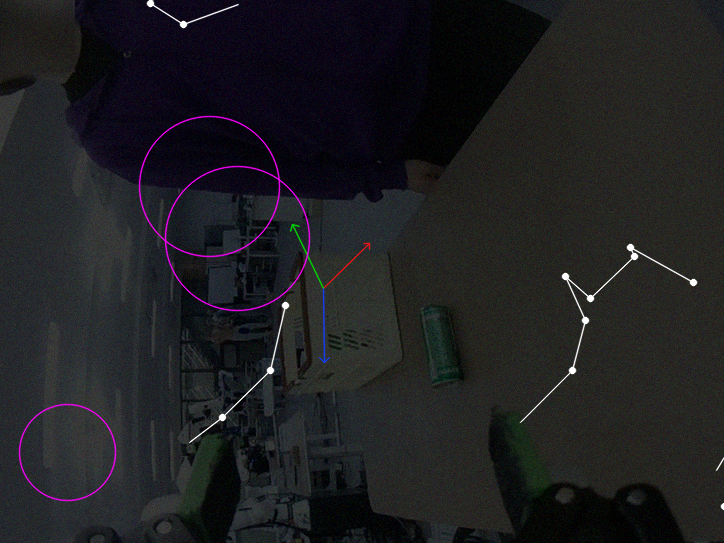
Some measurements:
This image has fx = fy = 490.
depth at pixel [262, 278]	4.943 m
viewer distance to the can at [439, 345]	0.663 m
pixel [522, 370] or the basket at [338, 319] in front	pixel [522, 370]
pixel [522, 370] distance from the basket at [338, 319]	0.350 m
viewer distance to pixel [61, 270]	2.975 m
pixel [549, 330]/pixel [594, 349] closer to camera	pixel [594, 349]
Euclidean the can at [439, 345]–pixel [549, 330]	0.188 m
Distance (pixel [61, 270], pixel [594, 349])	3.443 m
